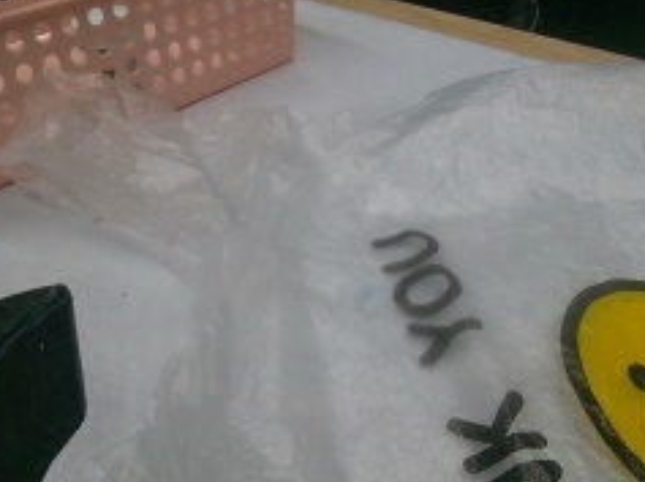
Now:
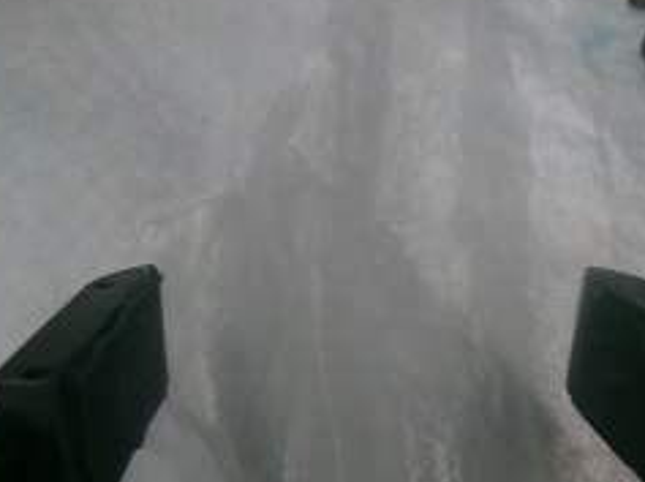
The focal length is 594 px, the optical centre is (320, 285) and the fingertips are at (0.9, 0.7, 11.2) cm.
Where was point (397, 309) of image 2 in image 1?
[247, 472]
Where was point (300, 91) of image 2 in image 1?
[177, 358]
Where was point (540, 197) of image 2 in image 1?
[338, 396]
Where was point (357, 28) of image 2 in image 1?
[210, 316]
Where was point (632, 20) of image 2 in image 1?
[385, 280]
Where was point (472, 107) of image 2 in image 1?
[286, 349]
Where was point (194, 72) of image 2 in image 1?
[113, 359]
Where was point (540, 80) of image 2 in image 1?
[331, 326]
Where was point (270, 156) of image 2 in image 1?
[163, 400]
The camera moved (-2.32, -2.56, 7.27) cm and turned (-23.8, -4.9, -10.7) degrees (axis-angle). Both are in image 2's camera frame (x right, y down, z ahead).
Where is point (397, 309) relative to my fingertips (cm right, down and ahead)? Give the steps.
Match in image 1: (247, 472)
Lens distortion: small
With the camera's turn undone = (247, 472) rotated by (23.8, 4.9, 10.7) degrees = (291, 209)
Shift in x = 291 - 397 = -106 px
Pixels from centre = 291 - 320 = -29 px
Depth = (focal length · move right - pixels from centre · move ahead) / shift = (594 · (-2.32) - (-29) · 7.27) / (-106) = (-1378.08 - (-210.83)) / (-106) = -1167.25 / (-106) = 11.0 cm
Right of the camera = (x - centre x) · depth / focal length = (397 - 320) · 11.0 / 594 = 1.4 cm
Down from the camera = (y - centre y) · depth / focal length = (309 - 285) · 11.0 / 594 = 0.4 cm
Offset = (right, down, depth) - fingertips = (1.4, 0.4, 11.0) - (0.9, 0.7, 11.2) = (0.5, -0.3, -0.2) cm
Is that point where the fingertips would close? yes
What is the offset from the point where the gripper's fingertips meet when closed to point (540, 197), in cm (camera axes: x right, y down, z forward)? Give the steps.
Match in image 1: (338, 396)
Lens distortion: small
With the camera's turn undone = (338, 396) rotated by (23.8, 4.9, 10.7) degrees = (392, 153)
Shift in x = 392 - 540 = -148 px
Pixels from centre = 392 - 320 = 72 px
Depth = (focal length · move right - pixels from centre · move ahead) / shift = (594 · (-2.32) - 72 · 7.27) / (-148) = (-1378.08 - 523.44) / (-148) = -1901.52 / (-148) = 12.8 cm
Right of the camera = (x - centre x) · depth / focal length = (540 - 320) · 12.8 / 594 = 4.7 cm
Down from the camera = (y - centre y) · depth / focal length = (197 - 285) · 12.8 / 594 = -1.9 cm
Offset = (right, down, depth) - fingertips = (4.7, -1.9, 12.8) - (0.9, 0.7, 11.2) = (3.8, -2.6, 1.6) cm
Is that point where the fingertips would close? no
